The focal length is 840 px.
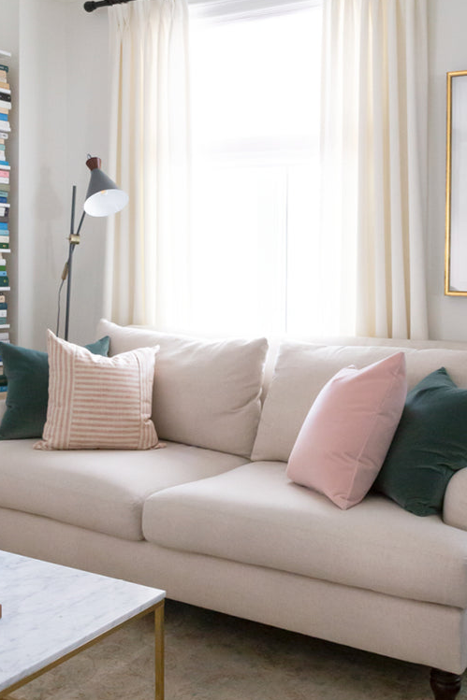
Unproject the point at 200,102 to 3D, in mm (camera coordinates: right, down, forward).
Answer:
(-152, -1149, 3916)

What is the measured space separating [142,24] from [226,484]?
7.80 ft

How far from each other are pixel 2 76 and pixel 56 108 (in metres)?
0.35

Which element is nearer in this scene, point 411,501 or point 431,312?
point 411,501

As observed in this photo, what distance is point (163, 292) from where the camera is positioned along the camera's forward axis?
12.9 ft

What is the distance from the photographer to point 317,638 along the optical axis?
8.70 feet

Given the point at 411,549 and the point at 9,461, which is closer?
the point at 411,549

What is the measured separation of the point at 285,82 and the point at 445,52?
721mm

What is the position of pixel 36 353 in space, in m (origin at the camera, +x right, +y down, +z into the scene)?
(-0.78, 0.01, 3.29)

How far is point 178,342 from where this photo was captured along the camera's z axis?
11.2 feet

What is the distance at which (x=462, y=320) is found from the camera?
3.30 m

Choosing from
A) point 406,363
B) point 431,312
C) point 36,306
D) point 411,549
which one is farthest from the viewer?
point 36,306

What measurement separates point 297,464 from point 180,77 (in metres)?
2.11

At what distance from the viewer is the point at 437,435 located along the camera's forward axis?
2366 mm

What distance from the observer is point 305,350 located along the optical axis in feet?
10.1

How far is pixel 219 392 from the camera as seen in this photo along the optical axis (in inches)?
125

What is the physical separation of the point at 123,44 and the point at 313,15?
3.17ft

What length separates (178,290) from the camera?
12.8 feet

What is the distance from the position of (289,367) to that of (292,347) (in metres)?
0.11

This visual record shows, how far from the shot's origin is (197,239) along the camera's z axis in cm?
393

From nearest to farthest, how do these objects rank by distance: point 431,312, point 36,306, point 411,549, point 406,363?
point 411,549 < point 406,363 < point 431,312 < point 36,306

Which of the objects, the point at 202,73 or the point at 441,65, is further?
the point at 202,73

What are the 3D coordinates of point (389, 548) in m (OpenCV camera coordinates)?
(0.41, 0.52, 2.18)
